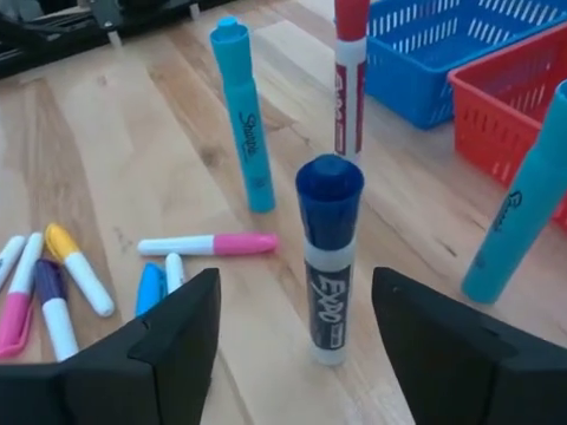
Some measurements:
I need the actual distance from point x=51, y=182 to point x=201, y=296, not the on-screen one. In millimetres, please.
275 millimetres
I need the actual distance from point x=18, y=58 to point x=448, y=93, not the on-screen one. In millimetres, please.
465 millimetres
I need the actual distance from point x=174, y=169 to point x=37, y=366, not the on-screen one. In millimetres, please.
269 millimetres
In this picture, how far from the camera is point x=201, y=296 (millimetres)?
84 millimetres
Of point x=174, y=169 and point x=37, y=366, is the latter farther from the camera? Write 1 for yes and 0 for no.
0
For this image, determine the depth of point x=18, y=58. In millimetres, please.
428 millimetres
What's the depth to point x=448, y=93 (millimetres)?
263 millimetres
Is it more than 130 millimetres from the camera to point x=59, y=197? Write 1 for yes and 0 for no.
1
